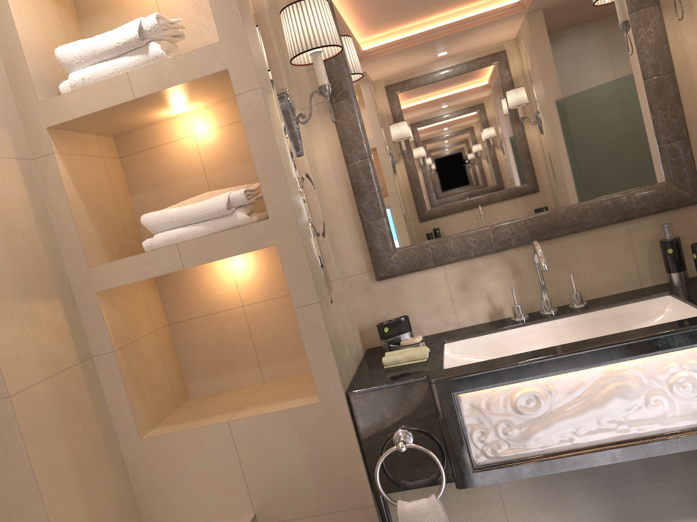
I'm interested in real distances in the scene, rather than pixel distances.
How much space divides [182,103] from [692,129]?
5.54 ft

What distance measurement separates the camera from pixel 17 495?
1580 millimetres

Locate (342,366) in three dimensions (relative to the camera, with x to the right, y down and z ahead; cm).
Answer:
(-2, 32, 184)

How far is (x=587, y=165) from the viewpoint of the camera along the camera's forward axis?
205 centimetres

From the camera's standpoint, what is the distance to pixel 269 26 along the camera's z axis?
6.56 feet

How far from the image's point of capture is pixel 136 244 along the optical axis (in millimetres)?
2182

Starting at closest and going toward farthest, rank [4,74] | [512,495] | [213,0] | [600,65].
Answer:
[213,0] < [4,74] < [600,65] < [512,495]

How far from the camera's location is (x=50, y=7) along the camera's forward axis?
2016 mm

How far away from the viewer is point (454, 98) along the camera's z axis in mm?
2094

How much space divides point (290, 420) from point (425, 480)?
0.44m

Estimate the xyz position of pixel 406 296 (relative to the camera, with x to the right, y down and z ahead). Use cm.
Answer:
(21, 13, 223)

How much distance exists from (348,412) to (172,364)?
778 millimetres

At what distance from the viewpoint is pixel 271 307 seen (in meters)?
2.19

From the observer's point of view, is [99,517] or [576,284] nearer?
[99,517]

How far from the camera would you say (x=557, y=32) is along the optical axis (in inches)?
79.4

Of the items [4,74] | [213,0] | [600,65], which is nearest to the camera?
[213,0]

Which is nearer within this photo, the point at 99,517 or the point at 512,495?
the point at 99,517

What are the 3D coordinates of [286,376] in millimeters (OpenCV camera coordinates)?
(-226, 423, 2211)

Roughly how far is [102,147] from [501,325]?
1526mm

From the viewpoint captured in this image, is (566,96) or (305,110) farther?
(305,110)

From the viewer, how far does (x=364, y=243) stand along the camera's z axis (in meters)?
2.23

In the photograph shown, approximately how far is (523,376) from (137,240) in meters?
1.42

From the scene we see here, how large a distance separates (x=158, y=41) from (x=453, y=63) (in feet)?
3.18
